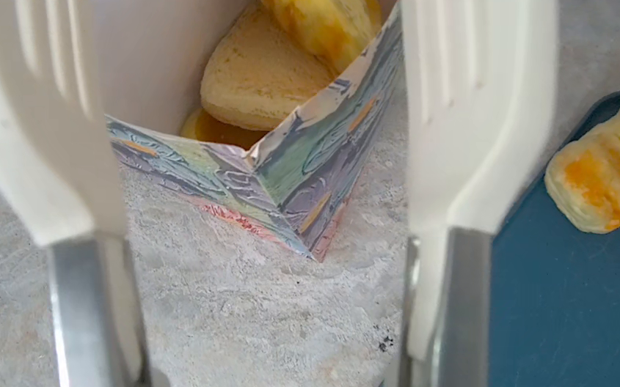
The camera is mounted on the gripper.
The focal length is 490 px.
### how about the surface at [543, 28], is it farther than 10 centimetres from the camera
no

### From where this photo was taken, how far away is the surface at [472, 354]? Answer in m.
0.067 metres

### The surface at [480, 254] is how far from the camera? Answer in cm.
6.9 centimetres

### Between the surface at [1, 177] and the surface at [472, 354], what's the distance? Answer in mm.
65 millimetres

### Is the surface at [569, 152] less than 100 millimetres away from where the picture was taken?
no

